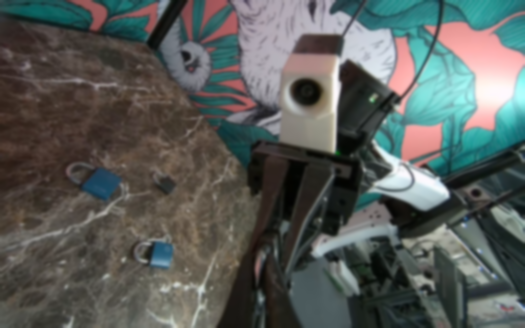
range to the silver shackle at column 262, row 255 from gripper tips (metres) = 0.010
